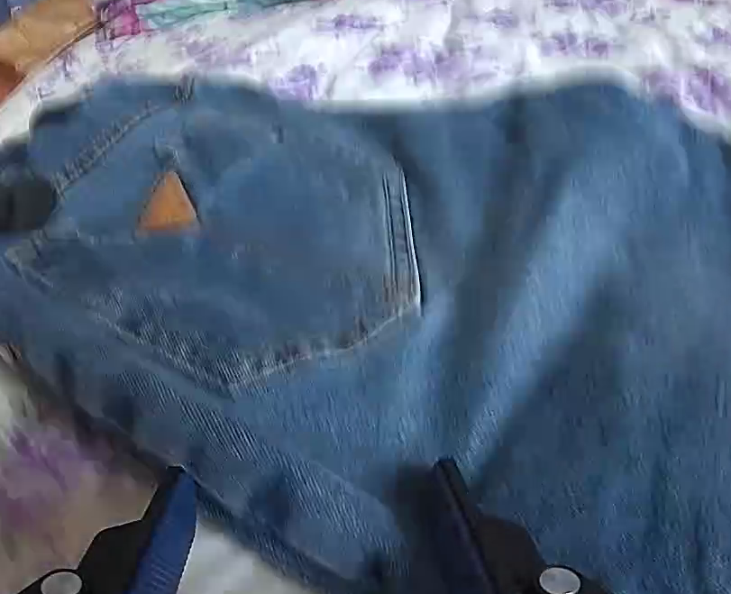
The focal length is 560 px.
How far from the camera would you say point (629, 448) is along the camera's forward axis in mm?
98

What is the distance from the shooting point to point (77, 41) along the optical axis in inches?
23.92

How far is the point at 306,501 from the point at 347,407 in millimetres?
24

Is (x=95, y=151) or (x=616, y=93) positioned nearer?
(x=616, y=93)

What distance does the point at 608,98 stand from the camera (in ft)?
0.522

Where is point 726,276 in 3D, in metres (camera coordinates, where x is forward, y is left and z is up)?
(0.115, -0.088, 0.007)

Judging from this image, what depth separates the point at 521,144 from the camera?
0.542 ft

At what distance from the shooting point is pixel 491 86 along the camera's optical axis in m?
0.259

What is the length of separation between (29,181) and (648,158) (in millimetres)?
202

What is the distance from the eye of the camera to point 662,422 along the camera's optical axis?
9.9cm

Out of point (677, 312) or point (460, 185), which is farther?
point (460, 185)

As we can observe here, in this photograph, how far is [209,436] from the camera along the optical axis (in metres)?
0.115

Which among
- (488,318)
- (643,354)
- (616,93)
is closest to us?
(643,354)

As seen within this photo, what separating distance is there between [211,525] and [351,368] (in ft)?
0.162

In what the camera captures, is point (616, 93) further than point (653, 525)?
Yes

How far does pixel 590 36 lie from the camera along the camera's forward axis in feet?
0.963

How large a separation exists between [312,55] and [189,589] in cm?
30.5

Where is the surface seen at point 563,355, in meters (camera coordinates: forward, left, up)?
(0.117, -0.044, -0.012)

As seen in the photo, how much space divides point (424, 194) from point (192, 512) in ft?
0.370

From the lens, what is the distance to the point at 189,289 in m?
0.155

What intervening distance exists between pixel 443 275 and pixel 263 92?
0.422 feet

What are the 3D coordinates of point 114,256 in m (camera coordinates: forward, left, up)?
(0.165, 0.080, 0.014)

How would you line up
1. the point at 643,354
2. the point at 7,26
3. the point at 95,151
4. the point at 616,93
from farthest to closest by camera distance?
1. the point at 7,26
2. the point at 95,151
3. the point at 616,93
4. the point at 643,354
